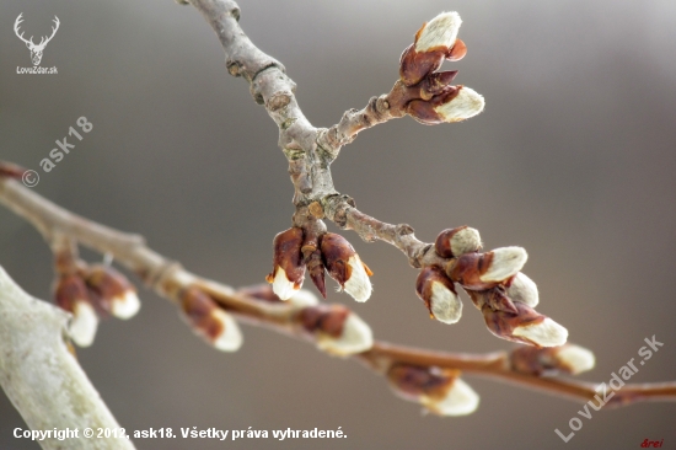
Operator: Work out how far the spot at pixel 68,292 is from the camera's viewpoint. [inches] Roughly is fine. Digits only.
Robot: 8
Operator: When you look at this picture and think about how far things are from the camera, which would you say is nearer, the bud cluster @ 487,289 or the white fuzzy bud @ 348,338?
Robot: bud cluster
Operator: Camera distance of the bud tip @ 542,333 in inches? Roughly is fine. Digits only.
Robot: 5
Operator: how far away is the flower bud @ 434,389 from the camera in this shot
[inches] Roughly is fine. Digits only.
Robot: 7
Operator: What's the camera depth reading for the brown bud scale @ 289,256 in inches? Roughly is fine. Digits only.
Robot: 5
